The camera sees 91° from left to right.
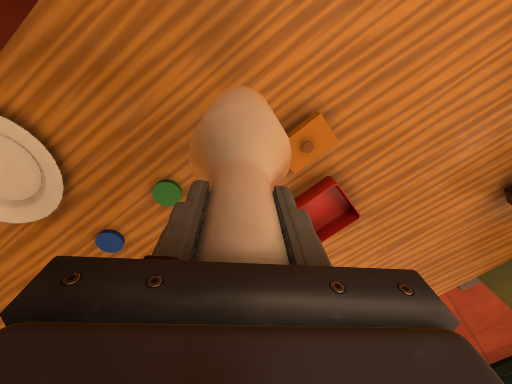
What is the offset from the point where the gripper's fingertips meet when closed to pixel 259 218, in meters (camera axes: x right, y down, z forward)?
(0.011, 0.008, -0.057)

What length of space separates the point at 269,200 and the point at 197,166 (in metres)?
0.094

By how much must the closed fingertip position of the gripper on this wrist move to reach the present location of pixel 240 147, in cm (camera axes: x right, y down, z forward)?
(-0.1, -3.4, 1.0)

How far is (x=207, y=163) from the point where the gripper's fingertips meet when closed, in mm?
40

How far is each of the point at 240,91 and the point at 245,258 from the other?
0.237 meters

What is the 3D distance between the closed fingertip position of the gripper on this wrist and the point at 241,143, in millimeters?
39

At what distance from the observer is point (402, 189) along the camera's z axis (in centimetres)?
55.5

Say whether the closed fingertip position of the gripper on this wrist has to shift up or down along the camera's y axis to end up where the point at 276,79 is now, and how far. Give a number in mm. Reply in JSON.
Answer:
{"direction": "up", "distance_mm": 193}

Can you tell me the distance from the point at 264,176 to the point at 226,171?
23 mm

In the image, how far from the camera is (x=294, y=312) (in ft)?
0.206

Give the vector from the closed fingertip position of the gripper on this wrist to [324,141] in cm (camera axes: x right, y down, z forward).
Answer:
(13.1, -9.2, 28.2)

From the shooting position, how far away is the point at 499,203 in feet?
1.963

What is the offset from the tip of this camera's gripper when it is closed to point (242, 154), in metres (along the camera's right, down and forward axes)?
(0.001, -0.028, 0.006)

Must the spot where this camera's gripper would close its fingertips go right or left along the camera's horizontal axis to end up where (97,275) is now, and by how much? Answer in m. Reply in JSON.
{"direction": "left", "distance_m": 0.032}

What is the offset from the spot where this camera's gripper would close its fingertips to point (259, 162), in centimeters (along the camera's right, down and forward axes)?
(1.2, -2.3, 0.7)

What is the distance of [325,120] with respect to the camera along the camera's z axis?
429 mm

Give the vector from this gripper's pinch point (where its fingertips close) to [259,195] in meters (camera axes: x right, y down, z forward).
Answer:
(0.011, -0.001, -0.038)

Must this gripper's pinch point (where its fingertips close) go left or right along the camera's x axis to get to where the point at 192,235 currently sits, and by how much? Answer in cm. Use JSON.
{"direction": "left", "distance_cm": 1.7}

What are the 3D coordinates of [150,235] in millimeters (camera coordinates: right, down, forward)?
(-233, 96, 556)

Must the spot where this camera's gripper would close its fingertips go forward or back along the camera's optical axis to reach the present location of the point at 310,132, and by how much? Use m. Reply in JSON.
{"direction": "forward", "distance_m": 0.272}
